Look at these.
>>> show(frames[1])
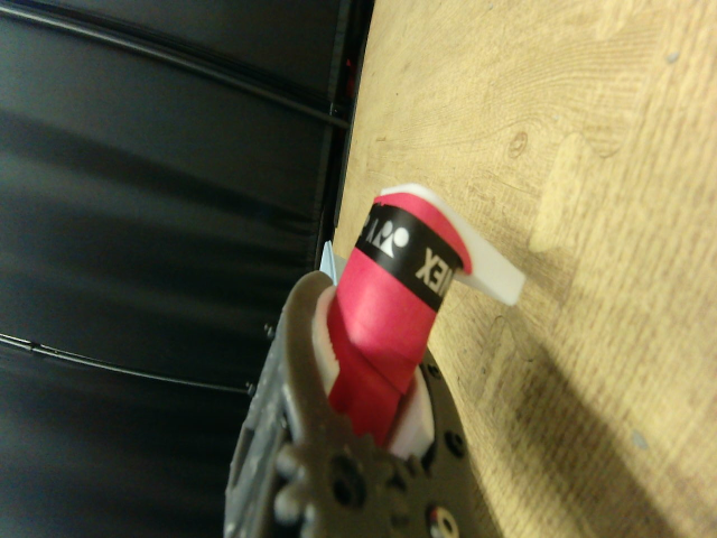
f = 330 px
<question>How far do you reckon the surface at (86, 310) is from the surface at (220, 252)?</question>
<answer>25.3 centimeters</answer>
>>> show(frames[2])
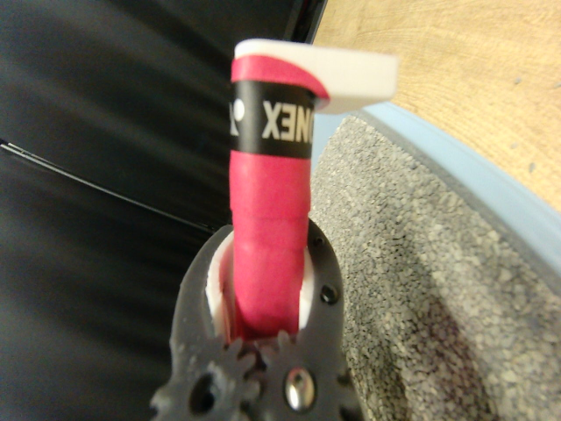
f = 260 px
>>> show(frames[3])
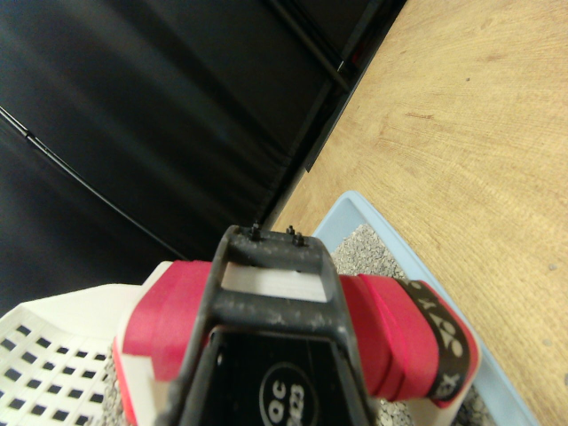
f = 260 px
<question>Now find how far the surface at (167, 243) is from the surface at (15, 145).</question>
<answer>34.6 centimeters</answer>
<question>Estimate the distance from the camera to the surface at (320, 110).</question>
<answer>60.8 centimeters</answer>
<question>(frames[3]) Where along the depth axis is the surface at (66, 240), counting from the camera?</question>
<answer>54.0 centimeters</answer>
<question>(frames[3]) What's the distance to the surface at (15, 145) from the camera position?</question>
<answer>50.5 centimeters</answer>
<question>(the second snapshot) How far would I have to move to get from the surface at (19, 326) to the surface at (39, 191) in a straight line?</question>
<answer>26.1 centimeters</answer>
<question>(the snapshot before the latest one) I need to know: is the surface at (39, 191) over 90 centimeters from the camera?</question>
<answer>nope</answer>
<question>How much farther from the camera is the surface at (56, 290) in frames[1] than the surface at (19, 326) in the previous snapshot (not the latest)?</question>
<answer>10.9 centimeters</answer>
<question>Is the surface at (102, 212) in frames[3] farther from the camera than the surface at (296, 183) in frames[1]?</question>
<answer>nope</answer>
